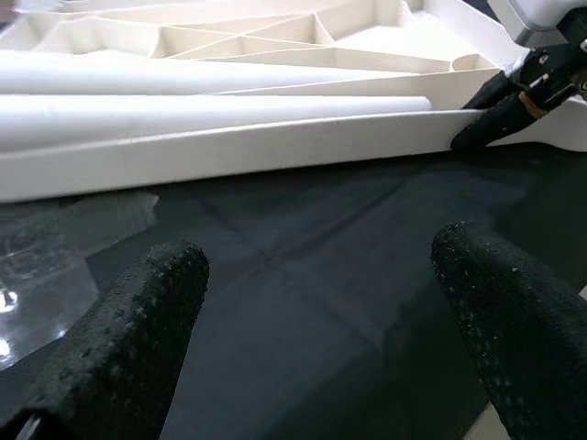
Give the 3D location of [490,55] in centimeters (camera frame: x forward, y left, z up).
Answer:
(39.4, -20.6, 17.4)

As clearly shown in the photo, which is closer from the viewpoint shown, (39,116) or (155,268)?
(155,268)

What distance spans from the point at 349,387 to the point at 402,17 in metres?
0.455

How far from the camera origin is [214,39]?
35.5cm

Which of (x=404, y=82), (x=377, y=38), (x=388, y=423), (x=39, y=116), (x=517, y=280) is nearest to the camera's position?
(x=517, y=280)

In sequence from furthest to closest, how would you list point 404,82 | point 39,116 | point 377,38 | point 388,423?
point 377,38
point 404,82
point 39,116
point 388,423

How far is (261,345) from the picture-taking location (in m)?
0.170

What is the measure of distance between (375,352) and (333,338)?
21 millimetres

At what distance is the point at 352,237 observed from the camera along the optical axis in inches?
8.72

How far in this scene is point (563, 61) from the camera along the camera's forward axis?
19.9cm

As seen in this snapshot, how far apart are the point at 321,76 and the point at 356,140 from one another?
0.063 metres

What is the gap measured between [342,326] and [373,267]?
1.65 inches

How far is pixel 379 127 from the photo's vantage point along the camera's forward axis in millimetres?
251

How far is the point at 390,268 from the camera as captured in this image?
20.4 cm

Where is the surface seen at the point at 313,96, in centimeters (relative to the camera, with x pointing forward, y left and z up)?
(26.1, -1.2, 8.6)

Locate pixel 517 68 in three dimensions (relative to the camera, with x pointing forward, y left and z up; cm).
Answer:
(23.5, -14.1, 9.6)

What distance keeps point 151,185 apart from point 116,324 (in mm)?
214

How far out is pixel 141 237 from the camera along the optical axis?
0.729 ft

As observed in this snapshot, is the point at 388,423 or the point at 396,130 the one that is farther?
the point at 396,130

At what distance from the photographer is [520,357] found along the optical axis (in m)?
0.068

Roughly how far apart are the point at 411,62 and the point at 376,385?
0.926 feet

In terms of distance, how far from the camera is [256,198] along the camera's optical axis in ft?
0.816
